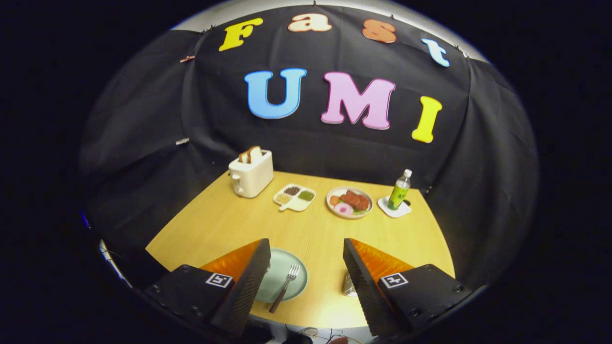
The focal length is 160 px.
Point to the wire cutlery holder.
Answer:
[348,284]

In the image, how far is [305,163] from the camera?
2.986ft

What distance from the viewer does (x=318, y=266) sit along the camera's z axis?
382mm

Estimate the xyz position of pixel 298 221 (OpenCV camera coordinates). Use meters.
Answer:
(-0.030, 0.214, 0.570)

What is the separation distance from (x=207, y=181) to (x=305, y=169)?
0.78m

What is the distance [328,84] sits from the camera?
0.65m

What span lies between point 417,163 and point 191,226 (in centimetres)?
120.3

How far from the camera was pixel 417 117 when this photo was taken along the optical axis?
0.64m

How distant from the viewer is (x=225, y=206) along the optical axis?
635 mm

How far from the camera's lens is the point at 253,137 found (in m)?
0.88

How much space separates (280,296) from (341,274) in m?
0.18

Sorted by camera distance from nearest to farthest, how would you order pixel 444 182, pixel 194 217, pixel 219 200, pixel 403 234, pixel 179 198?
pixel 403 234, pixel 194 217, pixel 219 200, pixel 444 182, pixel 179 198

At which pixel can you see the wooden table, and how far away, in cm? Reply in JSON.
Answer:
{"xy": [316, 236], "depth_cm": 50.1}

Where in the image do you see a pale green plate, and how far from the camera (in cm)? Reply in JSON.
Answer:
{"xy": [269, 279], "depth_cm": 33.2}

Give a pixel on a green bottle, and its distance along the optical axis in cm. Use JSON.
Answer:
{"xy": [399, 190], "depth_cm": 53.4}

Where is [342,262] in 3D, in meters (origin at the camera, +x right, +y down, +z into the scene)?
(0.107, 0.308, 0.392)

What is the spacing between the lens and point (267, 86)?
27.68 inches

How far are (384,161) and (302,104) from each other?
0.56 meters

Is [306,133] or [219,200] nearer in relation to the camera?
[219,200]

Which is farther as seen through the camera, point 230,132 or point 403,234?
point 230,132

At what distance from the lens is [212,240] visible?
0.45m

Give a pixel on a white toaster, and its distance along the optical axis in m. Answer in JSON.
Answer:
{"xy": [251, 175], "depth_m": 0.649}
